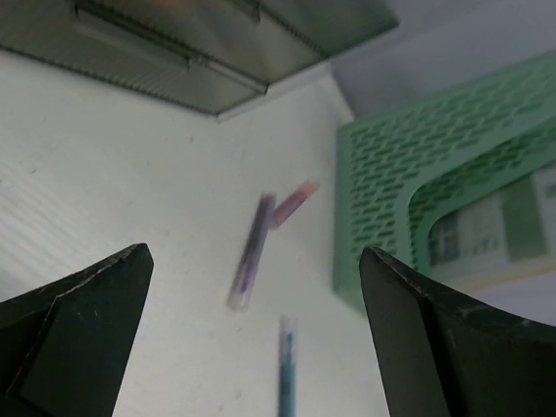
1. What distance is the surface at <538, 232> from the camera at?
A. 40.6 cm
B. 19.8 cm
A.
2. please estimate depth for the surface at <2, 247>
A. 10.3 cm
B. 6.3 cm
C. 27.1 cm
D. 16.7 cm
D.
3. Which lies at the greater depth: the surface at <60, 336> or the surface at <278, 157>?
A. the surface at <278, 157>
B. the surface at <60, 336>
A.
4. camera to the surface at <406, 119> distance pls
A. 50.6 cm
B. 88.1 cm
A.
